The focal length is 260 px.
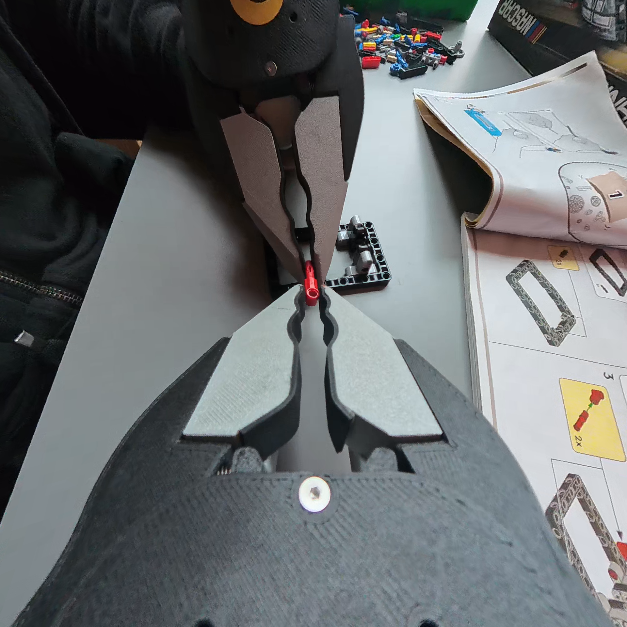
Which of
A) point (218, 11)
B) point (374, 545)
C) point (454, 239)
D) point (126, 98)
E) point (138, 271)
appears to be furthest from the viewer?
point (126, 98)

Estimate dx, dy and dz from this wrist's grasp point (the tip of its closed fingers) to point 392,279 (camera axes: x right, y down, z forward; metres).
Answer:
(0.059, -0.012, 0.044)

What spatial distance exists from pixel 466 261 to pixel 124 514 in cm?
23.2

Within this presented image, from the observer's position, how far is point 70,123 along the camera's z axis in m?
0.21

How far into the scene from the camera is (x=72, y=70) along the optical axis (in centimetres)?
23.6

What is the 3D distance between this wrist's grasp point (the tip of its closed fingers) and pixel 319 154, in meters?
0.07

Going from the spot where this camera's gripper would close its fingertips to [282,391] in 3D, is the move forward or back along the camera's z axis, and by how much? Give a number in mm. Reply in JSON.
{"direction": "back", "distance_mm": 77}

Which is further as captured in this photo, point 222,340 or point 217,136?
point 217,136

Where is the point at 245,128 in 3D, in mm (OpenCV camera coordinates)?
(-36, -98, 139)

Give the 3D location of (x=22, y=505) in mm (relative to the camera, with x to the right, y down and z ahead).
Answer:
(-142, 93, 128)

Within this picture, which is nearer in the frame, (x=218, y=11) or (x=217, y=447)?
(x=217, y=447)

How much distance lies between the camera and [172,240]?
20.0 centimetres

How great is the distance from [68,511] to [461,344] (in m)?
0.24

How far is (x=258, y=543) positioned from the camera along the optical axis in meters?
0.04

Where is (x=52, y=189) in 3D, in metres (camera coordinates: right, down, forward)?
(-0.197, -0.093, 0.198)

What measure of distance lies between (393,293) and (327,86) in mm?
128

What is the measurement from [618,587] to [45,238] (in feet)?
1.27

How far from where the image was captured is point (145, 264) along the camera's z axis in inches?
7.49

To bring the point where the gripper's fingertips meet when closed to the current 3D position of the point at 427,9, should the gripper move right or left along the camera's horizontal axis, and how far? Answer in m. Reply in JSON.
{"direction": "right", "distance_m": 0.170}

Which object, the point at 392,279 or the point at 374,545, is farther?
the point at 392,279

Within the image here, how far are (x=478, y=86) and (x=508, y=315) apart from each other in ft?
1.05

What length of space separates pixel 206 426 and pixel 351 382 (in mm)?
41

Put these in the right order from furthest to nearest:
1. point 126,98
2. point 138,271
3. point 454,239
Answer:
1. point 126,98
2. point 454,239
3. point 138,271

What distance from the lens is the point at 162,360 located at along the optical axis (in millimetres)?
162

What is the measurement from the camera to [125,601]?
38mm

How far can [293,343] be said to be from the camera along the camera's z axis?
95 millimetres

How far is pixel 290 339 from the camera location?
9.5cm
